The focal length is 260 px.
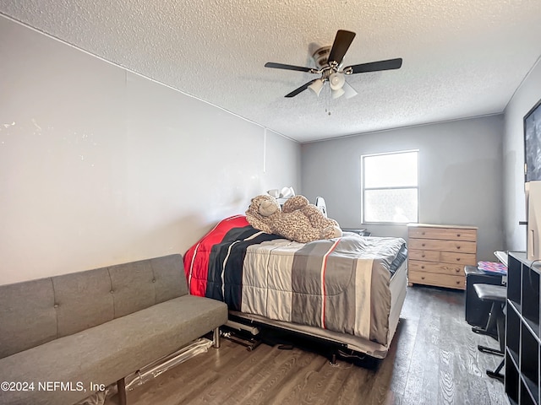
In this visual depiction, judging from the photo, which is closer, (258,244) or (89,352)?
(89,352)

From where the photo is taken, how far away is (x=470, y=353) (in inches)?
83.0

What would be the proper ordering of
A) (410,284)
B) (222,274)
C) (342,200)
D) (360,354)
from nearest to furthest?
(360,354) → (222,274) → (410,284) → (342,200)

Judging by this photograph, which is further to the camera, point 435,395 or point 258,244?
point 258,244

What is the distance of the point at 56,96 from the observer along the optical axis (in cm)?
187

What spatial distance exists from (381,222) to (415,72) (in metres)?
2.68

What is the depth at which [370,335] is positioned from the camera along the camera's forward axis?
5.80 ft

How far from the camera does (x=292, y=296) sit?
2.08 metres

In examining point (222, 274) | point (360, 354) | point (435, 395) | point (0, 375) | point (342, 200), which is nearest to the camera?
point (0, 375)

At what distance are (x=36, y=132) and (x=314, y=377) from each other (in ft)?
8.44

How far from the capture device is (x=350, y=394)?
1664 millimetres

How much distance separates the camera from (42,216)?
1.80 m

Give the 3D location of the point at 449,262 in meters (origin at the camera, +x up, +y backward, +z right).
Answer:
(-0.84, -3.59, 2.48)

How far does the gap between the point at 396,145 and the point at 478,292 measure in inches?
111

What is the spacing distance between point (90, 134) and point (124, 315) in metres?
1.44

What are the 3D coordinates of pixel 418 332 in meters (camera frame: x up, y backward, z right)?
(-1.24, -2.45, 1.40)

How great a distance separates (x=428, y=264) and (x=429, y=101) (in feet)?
7.26

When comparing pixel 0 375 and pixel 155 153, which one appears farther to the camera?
pixel 155 153

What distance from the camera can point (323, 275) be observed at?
1968 mm

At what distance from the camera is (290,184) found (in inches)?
193

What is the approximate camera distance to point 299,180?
5.23 meters

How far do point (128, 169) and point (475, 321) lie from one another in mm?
3614

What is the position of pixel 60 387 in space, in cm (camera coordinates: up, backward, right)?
(-88, -123, -99)
